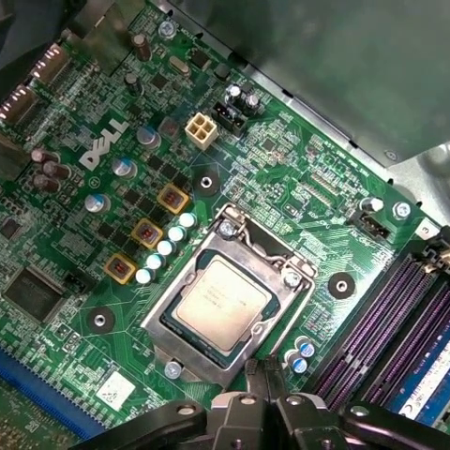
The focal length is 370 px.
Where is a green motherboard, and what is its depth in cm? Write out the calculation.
Position in the image: (39, 250)
Edge pixels: (59, 390), (273, 96)
Span in the image = √((273 − 59)² + (390 − 96)²) = 364 px
Actual span ≈ 15.9 cm
Distance from the camera = focal length × actual span / span in the image = 370 × 15.9 / 364 = 16.2 cm
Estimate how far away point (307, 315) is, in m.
0.164
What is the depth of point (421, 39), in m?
0.099
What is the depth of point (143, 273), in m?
0.154
